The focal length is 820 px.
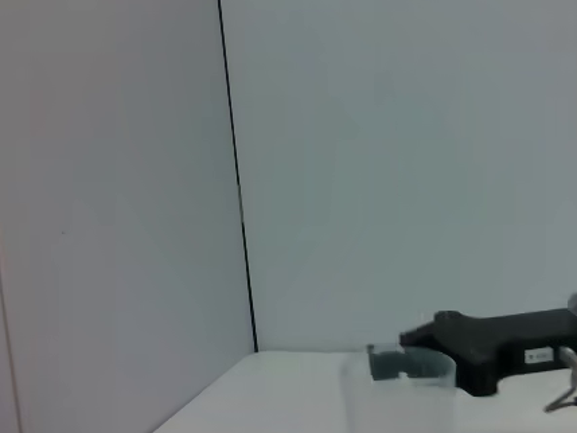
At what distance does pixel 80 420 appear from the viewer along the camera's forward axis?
0.680 m

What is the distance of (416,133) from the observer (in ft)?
2.874

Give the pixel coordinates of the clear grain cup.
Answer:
(396, 432)

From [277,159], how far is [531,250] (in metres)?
0.294

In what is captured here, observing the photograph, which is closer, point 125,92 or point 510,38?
point 125,92

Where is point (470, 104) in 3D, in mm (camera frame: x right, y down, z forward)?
(188, -116, 850)

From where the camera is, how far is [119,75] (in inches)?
28.99

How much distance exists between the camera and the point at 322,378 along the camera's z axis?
2.873 feet

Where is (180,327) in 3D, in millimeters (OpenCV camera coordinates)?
(-109, 113, 832)

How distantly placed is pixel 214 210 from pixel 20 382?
0.338 metres

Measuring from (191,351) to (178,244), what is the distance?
0.115m

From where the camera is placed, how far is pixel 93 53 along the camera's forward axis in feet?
2.303

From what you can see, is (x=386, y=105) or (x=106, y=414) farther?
(x=386, y=105)

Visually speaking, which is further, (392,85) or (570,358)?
(392,85)

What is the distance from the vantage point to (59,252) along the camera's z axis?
658mm

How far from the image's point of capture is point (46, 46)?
0.645 m

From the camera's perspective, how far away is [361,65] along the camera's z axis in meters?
0.880

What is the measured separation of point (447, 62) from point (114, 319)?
423 mm
